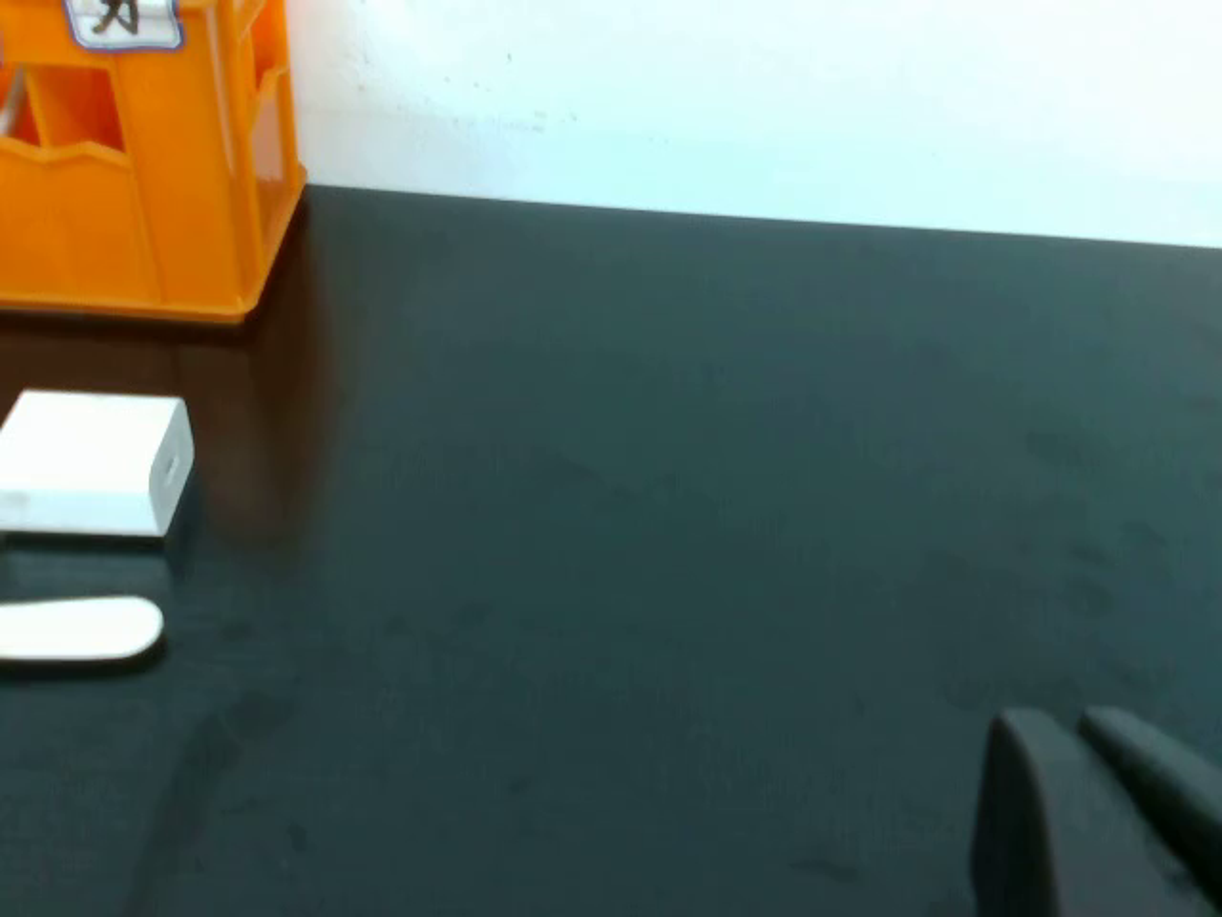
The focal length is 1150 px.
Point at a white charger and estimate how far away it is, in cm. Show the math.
Location: (90, 463)
Edge pixels: (94, 533), (99, 393)
Apparent span = √((99 - 94)² + (533 - 393)²) = 140 px
True span ≈ 4.8 cm
Distance = focal length · true span / apparent span = 1150 · 4.8 / 140 = 39.4 cm
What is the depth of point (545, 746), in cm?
34.2
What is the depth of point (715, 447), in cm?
45.8
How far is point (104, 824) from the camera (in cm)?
31.0
